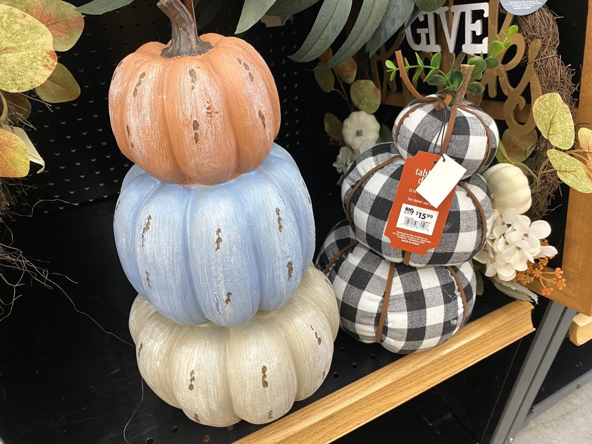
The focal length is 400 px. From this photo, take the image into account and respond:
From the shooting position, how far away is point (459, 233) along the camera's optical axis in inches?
21.0

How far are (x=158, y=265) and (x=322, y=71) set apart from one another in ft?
1.75

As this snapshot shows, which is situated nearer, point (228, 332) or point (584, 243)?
point (228, 332)

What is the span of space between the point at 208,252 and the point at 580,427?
1223 mm

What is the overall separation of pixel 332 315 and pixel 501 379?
532 millimetres

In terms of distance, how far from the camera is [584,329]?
0.77 m

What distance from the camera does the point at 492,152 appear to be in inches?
20.4

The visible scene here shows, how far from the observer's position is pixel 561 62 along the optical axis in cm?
53

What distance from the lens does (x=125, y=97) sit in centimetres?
37

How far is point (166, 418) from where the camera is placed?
534mm

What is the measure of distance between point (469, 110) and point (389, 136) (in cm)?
29

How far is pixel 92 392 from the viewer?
21.7 inches

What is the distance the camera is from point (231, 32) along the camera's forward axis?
2.35 ft

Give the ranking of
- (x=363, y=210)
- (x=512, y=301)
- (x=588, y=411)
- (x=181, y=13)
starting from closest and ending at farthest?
(x=181, y=13) < (x=363, y=210) < (x=512, y=301) < (x=588, y=411)

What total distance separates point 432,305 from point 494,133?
249 millimetres

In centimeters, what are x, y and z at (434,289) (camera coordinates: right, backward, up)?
(20, -58, -10)

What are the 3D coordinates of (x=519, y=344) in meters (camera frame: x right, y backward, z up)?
(0.44, -0.79, -0.24)

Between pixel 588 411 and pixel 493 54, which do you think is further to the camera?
pixel 588 411

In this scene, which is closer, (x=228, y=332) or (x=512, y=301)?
(x=228, y=332)

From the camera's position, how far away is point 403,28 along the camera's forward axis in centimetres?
65

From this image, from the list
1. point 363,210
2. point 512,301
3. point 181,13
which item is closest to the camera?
point 181,13

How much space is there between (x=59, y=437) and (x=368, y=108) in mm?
712

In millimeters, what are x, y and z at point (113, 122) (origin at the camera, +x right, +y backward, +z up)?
(-176, -385, 96)
